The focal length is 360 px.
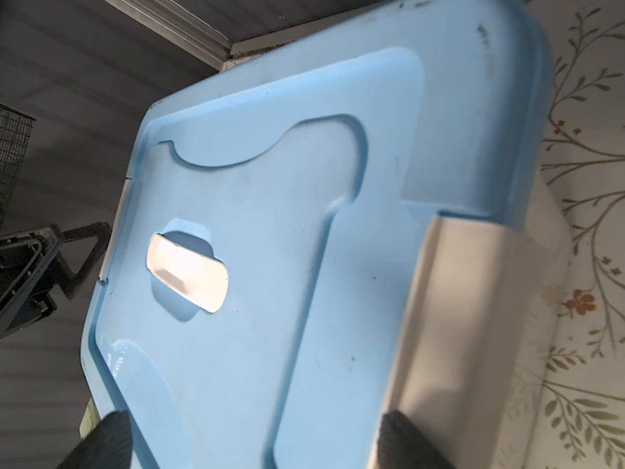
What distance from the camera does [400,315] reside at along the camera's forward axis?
10.8 cm

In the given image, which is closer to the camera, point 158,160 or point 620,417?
point 620,417

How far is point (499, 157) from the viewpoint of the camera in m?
0.10

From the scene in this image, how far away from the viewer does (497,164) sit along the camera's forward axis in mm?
98

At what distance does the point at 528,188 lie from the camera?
99 millimetres

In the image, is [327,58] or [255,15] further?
[255,15]

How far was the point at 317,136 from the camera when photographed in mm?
147

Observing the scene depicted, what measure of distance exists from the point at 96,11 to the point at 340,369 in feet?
2.26

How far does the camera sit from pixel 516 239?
0.10 metres

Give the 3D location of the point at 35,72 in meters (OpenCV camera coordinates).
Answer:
(-0.443, -0.243, 0.509)

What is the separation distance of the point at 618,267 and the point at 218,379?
0.22m

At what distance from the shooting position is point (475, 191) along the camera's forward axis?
0.10 metres

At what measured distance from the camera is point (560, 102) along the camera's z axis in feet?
0.87

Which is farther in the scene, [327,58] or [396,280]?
[327,58]

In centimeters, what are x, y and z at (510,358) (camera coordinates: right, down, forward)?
(4.9, 2.9, 10.1)

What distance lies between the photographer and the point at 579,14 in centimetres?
27.0

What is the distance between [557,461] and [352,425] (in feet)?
0.59

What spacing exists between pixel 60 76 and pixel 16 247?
1.439ft

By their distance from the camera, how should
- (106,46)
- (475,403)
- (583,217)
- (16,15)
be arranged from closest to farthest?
(475,403) → (583,217) → (16,15) → (106,46)

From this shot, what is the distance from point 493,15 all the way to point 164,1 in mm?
654

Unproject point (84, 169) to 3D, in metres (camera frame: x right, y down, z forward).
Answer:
(-0.411, -0.109, 0.590)

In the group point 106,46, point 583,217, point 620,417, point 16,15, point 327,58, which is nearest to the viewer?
point 327,58

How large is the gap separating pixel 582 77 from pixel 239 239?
24.5 cm
